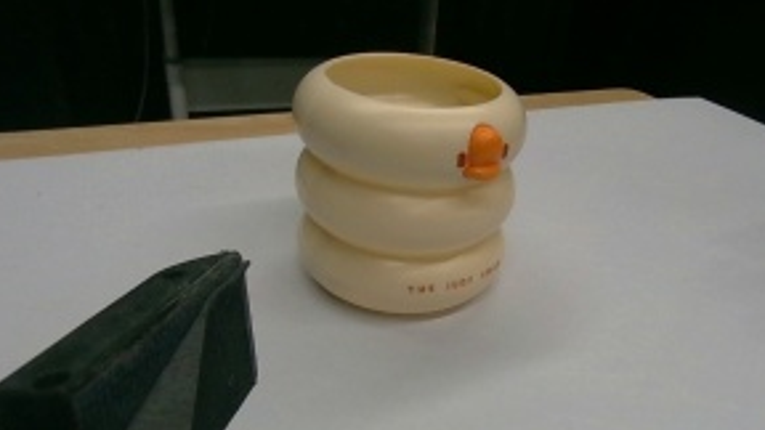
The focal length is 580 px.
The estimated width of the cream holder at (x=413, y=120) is 9.5 centimeters.
